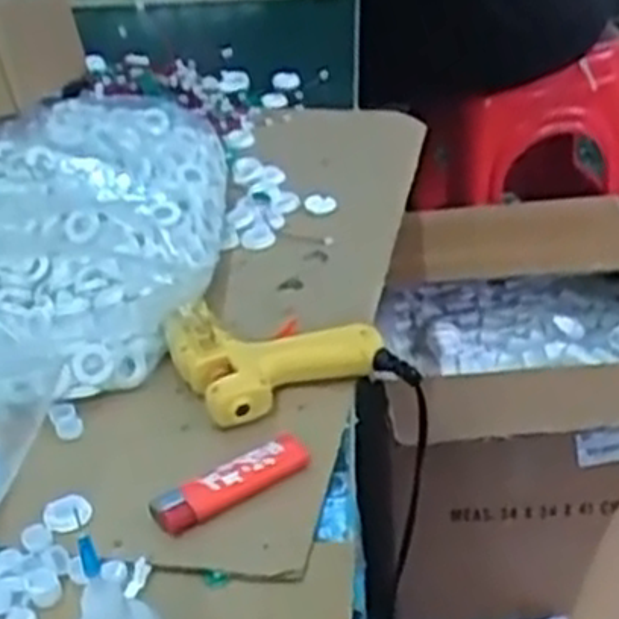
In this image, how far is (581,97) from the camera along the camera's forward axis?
63.37 inches

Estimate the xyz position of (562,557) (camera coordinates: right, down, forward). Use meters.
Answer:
(0.300, 0.295, 1.252)

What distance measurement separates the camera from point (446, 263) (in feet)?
4.18

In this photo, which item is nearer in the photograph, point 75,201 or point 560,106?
point 75,201

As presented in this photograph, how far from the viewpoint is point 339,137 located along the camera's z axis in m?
0.85

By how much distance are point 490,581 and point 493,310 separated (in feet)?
1.13

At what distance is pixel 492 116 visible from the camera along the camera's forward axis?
1612mm

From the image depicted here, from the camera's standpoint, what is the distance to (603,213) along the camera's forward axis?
1.32 metres

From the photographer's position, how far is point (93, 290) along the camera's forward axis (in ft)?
2.10

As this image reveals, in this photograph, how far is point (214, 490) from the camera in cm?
51.4

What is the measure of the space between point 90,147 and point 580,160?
168.7cm

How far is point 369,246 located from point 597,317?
67.6 centimetres

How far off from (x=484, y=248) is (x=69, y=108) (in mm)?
637

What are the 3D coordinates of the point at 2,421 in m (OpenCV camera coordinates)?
(-0.166, 0.060, 0.571)

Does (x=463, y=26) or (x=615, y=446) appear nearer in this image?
(x=615, y=446)

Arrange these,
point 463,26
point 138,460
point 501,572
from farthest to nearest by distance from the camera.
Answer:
point 463,26
point 501,572
point 138,460

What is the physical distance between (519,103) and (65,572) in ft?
4.22

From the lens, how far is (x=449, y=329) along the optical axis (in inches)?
51.42

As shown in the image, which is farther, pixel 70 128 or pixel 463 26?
pixel 463 26

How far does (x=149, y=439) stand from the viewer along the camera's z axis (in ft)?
1.83

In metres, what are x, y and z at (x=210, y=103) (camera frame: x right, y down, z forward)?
(-0.083, -0.170, 0.896)

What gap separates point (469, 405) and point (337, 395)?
0.42 metres

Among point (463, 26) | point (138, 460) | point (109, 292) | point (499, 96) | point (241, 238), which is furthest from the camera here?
point (499, 96)
